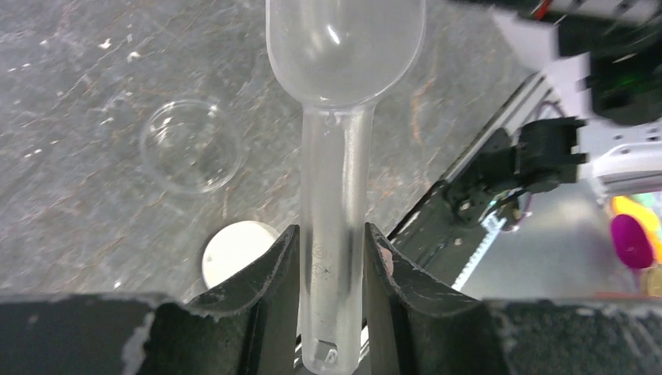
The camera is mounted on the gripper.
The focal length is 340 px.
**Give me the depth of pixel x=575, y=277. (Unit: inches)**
23.9in.

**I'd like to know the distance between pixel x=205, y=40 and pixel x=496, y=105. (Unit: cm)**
48.2cm.

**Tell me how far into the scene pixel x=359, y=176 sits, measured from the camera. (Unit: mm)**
138mm.

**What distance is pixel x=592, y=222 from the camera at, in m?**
0.664m.

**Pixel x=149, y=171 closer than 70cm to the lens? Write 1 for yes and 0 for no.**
1

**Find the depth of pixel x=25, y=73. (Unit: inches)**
11.4in.

